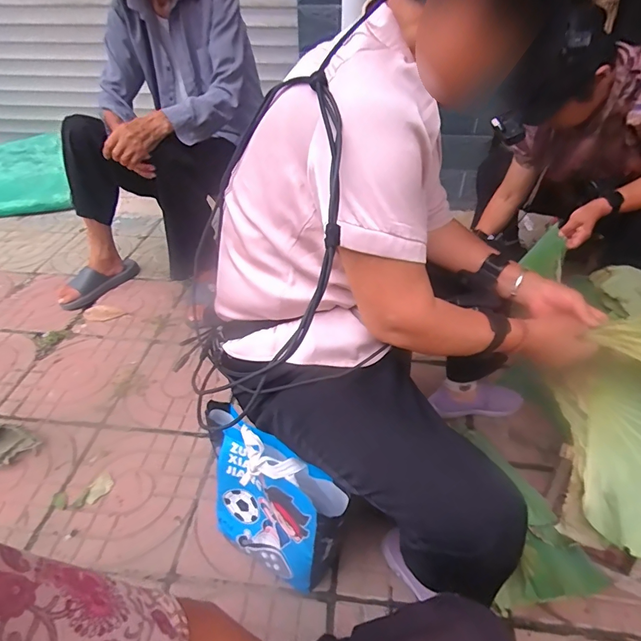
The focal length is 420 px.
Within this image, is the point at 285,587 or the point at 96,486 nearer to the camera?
the point at 285,587

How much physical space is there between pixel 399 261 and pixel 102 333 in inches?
43.65

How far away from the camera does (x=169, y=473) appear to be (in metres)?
0.946

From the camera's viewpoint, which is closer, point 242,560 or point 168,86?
point 242,560

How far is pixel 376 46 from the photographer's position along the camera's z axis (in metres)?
0.445

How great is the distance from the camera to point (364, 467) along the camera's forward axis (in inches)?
20.90

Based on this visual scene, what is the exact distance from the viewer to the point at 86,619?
0.233m

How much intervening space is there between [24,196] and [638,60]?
2.229 metres

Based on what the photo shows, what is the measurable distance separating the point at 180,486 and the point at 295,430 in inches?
18.78

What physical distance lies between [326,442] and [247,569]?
0.419 metres

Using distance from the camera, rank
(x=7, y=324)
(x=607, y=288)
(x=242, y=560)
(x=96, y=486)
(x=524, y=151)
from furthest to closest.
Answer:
1. (x=7, y=324)
2. (x=524, y=151)
3. (x=607, y=288)
4. (x=96, y=486)
5. (x=242, y=560)

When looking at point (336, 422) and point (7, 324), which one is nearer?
point (336, 422)

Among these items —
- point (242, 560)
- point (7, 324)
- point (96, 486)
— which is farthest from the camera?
point (7, 324)

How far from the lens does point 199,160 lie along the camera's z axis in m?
1.398

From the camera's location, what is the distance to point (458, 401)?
3.355 ft

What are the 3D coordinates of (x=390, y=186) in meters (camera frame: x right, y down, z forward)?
(0.079, -0.152, 0.468)

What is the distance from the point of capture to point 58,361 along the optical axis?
1.198m

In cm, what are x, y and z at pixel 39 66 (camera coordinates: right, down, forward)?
(-120.6, -109.2, 178.6)

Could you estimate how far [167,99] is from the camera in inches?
53.63

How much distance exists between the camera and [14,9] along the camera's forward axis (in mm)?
1587

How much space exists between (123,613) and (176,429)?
0.814 metres

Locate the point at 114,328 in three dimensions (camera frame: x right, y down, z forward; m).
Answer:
(-0.645, 0.023, 1.308)

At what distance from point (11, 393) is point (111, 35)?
1151 mm
